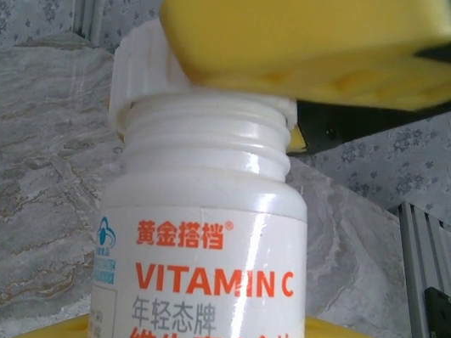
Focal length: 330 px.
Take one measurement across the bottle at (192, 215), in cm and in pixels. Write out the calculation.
True size ≈ 3.9 cm
Edges: (103, 213), (305, 218)
Size in the image = √((305 - 103)² + (218 - 213)²) = 202 px
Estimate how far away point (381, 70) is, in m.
0.052
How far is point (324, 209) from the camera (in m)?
0.519
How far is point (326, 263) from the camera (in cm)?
43.7
